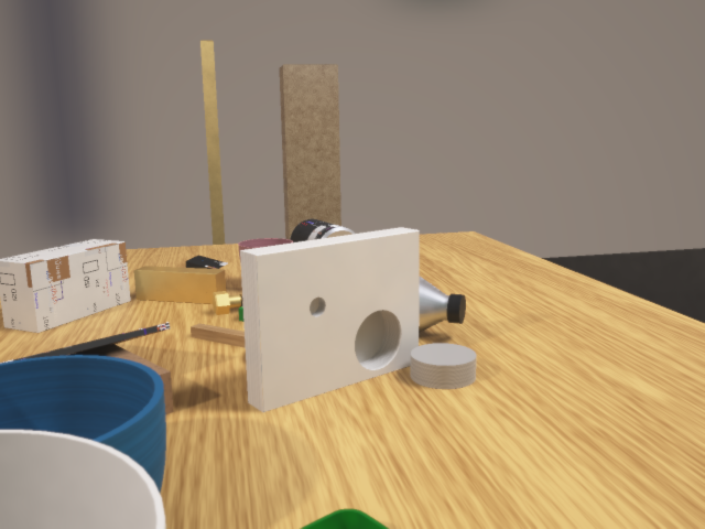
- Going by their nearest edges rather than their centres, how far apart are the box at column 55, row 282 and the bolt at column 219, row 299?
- 5.0 inches
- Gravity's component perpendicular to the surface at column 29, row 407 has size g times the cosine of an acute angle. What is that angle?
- 86°
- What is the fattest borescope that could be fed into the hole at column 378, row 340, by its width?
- 2.1 inches
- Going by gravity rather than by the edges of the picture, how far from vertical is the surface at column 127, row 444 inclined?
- 0°
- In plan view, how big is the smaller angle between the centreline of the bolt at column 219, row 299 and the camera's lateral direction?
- 23°
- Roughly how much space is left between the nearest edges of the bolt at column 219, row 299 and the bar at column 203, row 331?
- 2.5 inches
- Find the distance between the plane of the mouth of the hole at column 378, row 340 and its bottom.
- 0.9 inches
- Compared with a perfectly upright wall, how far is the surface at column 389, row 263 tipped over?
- 0°
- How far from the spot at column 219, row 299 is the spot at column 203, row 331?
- 3.6 inches
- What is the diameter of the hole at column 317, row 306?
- 0.6 inches
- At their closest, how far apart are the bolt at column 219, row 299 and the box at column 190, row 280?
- 1.0 inches
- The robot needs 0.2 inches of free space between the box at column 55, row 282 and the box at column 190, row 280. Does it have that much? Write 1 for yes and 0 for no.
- 1
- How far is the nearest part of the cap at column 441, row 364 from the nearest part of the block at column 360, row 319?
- 0.3 inches
